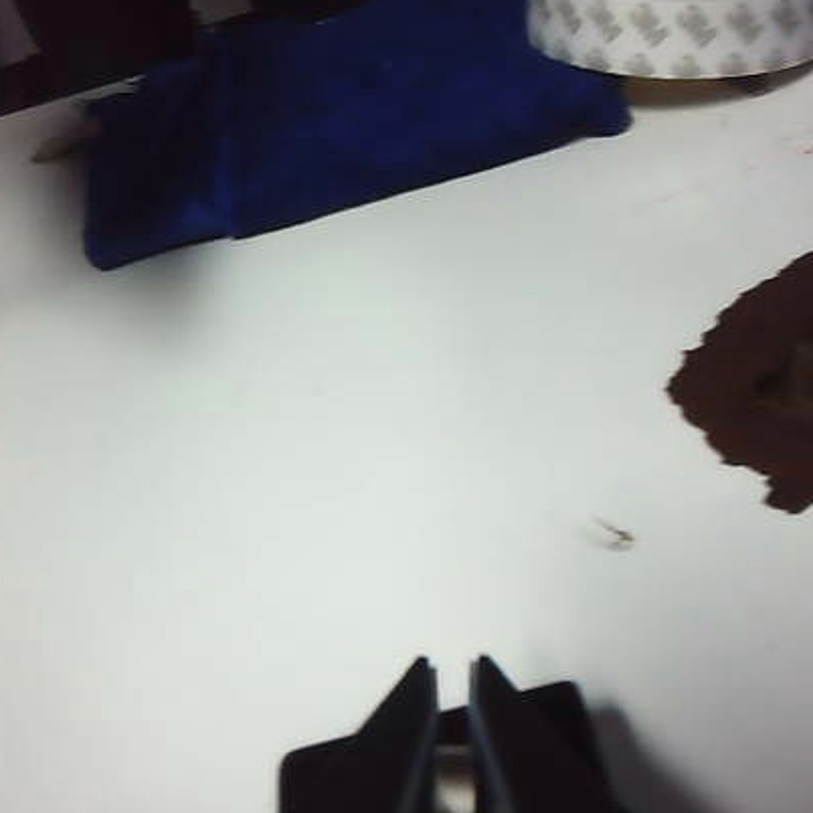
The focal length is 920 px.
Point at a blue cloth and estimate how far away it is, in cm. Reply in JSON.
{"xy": [324, 114], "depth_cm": 34.0}
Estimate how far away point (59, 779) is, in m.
0.172
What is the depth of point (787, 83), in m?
0.323
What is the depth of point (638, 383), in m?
0.221
